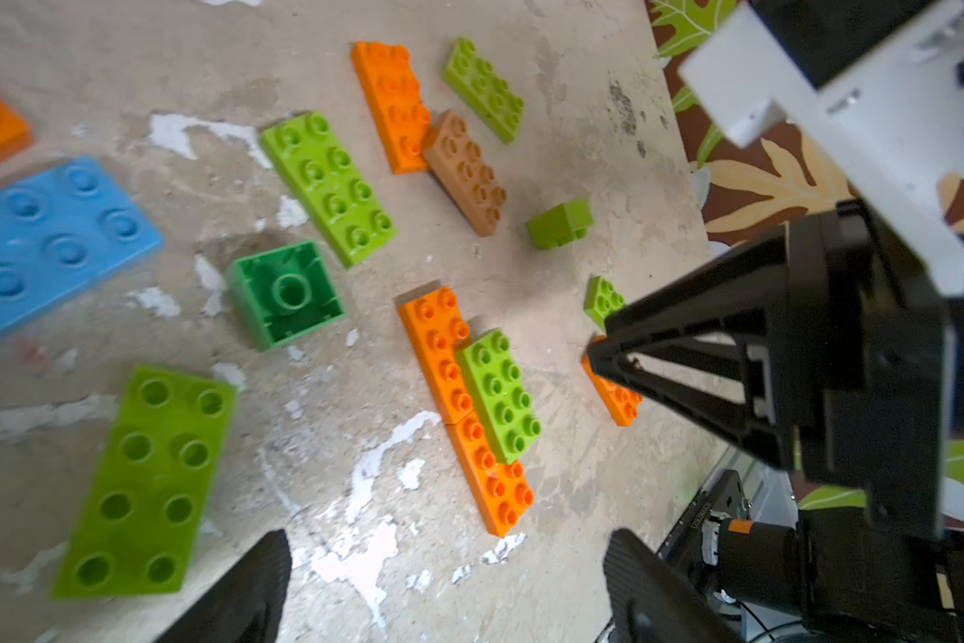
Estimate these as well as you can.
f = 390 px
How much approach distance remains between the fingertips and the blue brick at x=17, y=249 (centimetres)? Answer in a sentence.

Moving straight along its axis, the tool tip reaches the level of the blue brick at x=17, y=249 after 4.8 cm.

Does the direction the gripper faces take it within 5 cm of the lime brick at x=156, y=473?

no

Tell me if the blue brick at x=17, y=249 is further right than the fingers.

no

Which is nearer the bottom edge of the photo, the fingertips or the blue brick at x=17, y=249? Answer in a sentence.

The fingertips are nearer the bottom of the photo than the blue brick at x=17, y=249.

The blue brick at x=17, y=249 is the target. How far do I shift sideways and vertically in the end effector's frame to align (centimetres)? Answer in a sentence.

It's 12.6 cm left and 5.8 cm up in the gripper's frame.

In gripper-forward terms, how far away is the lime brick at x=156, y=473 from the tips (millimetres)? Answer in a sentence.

Only counting the approach direction, the lime brick at x=156, y=473 is forward of the fingertip plane by 29 mm.

